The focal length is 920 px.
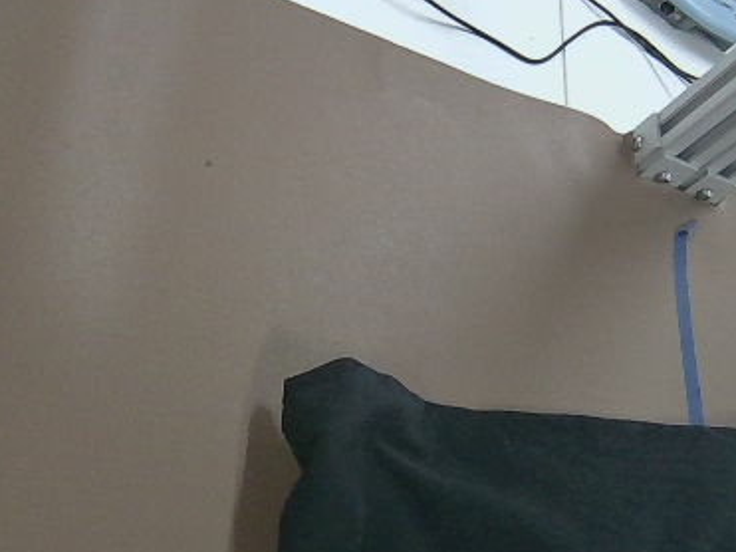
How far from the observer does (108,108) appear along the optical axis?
0.41 metres

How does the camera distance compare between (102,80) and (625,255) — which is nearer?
(102,80)

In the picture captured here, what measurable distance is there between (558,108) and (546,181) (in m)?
0.06

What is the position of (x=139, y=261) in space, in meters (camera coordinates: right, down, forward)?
(-0.094, -0.006, 0.384)

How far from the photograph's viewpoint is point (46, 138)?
0.39m

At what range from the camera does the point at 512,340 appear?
0.46 m

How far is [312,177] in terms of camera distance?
0.44 meters

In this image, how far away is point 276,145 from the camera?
1.452 feet

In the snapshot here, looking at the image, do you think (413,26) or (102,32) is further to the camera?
(413,26)

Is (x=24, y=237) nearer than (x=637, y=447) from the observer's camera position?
Yes

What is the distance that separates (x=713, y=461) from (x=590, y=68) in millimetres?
396

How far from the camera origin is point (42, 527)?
0.32 metres

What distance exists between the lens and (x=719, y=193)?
554 millimetres

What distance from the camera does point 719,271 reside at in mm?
547

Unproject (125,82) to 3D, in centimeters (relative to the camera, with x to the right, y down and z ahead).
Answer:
(-10.8, -8.6, 42.0)

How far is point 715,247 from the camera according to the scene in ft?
1.82

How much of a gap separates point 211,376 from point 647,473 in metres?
0.22

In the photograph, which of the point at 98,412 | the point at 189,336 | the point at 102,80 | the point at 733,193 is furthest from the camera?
the point at 733,193

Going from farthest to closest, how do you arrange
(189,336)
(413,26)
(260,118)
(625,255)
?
(413,26) → (625,255) → (260,118) → (189,336)

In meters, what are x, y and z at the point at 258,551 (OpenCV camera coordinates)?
(-0.042, 0.106, 0.352)

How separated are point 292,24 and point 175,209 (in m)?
0.14

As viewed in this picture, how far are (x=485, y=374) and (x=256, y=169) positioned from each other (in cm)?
14.4

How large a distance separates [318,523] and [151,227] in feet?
0.47
